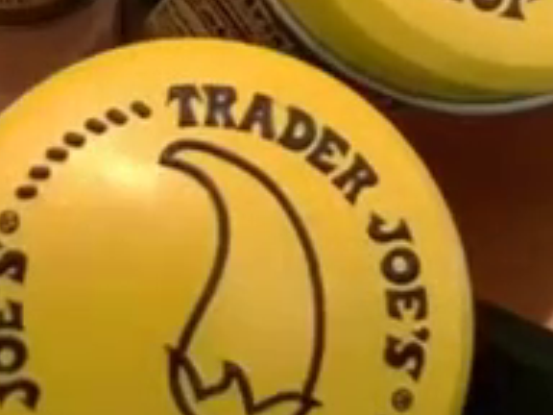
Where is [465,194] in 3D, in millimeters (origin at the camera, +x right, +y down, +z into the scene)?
(29, -2, 159)

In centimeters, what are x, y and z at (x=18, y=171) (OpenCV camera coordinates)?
(-2.2, -0.3, 7.7)

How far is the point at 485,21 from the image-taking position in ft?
0.30

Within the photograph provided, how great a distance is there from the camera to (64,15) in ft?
0.59

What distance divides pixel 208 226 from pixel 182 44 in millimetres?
16

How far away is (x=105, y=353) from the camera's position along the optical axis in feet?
0.26

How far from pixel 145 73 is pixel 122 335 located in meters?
0.02

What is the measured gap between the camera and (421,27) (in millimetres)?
89

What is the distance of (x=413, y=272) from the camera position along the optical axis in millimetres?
85

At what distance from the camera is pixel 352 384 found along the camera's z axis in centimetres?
8.4

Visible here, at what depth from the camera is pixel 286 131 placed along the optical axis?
0.08 meters

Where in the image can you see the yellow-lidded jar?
[191,252]

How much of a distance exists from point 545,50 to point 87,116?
0.04m

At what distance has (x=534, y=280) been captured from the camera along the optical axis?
0.442 ft

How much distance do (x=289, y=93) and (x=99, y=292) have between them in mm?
24
